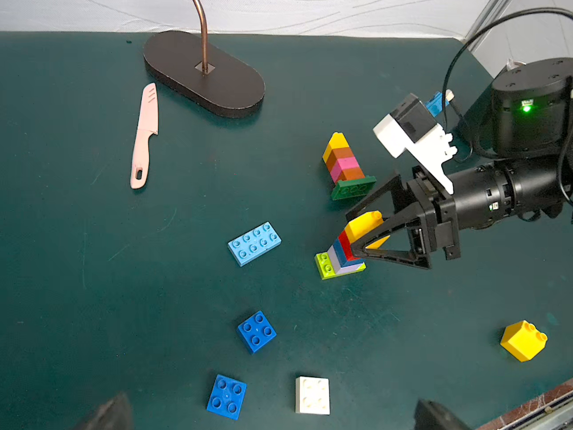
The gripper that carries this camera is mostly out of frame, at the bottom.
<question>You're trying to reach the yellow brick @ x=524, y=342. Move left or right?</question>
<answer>right</answer>
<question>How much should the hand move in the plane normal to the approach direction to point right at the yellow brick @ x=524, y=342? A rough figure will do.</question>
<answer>32 cm right, then 18 cm down</answer>
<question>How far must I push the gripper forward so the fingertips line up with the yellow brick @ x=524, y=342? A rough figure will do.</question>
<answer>22 cm</answer>
